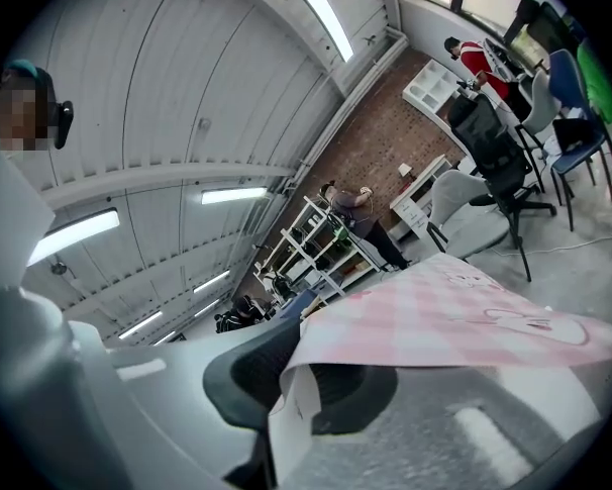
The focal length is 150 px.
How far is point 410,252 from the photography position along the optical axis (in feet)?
7.010

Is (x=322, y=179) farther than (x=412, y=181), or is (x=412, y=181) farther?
(x=322, y=179)

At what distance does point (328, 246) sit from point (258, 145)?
2136 millimetres

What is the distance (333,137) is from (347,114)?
21.00 inches

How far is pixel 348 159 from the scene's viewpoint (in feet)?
8.845

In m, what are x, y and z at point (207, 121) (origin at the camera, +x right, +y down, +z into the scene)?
(-1.064, -1.334, 1.201)

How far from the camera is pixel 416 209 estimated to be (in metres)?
2.021

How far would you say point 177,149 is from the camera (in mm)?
1187

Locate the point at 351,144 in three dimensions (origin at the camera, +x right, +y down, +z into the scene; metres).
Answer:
(0.892, -1.932, 2.572)

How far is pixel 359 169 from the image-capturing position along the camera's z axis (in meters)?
2.679

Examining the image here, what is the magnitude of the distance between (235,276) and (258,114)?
15.738ft

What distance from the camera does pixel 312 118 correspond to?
2320mm

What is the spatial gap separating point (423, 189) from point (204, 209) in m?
3.735

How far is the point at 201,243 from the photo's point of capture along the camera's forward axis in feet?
9.350

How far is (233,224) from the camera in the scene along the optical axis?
3.279 meters

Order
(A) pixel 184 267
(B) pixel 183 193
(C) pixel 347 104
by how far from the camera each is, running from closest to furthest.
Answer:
1. (B) pixel 183 193
2. (C) pixel 347 104
3. (A) pixel 184 267

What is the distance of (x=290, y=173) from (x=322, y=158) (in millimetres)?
758

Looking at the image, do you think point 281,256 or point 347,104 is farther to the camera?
point 281,256

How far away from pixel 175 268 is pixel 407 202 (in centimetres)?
441.7

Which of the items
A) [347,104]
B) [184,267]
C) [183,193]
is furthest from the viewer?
[184,267]

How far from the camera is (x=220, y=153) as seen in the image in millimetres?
1682

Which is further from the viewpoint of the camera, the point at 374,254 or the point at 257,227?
the point at 257,227

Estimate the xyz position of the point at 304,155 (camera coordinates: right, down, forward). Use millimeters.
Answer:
(-31, -2022, 3133)
